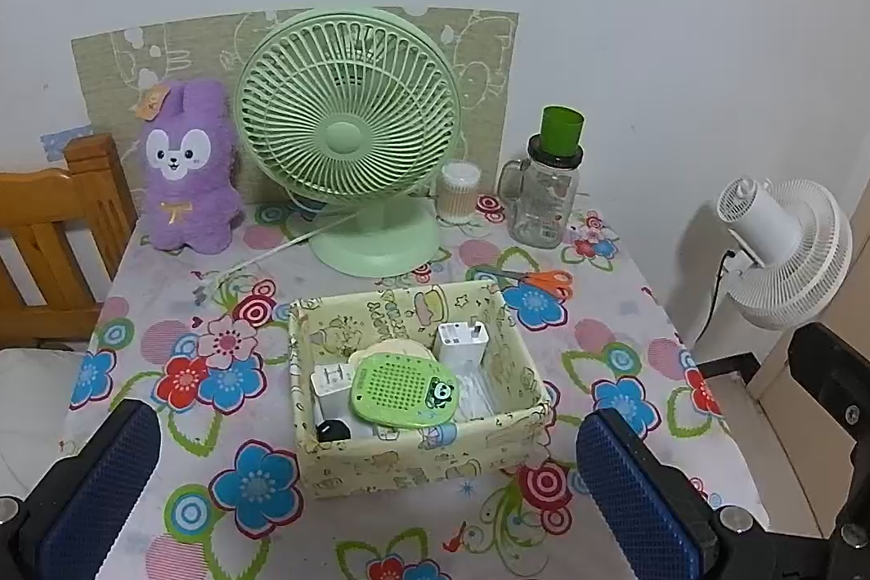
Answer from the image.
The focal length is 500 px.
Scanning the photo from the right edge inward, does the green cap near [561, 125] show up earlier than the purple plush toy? yes
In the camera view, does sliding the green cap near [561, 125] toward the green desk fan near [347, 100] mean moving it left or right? left
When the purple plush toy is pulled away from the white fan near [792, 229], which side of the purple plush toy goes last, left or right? right
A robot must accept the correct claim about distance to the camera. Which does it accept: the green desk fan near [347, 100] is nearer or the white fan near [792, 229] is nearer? the green desk fan is nearer
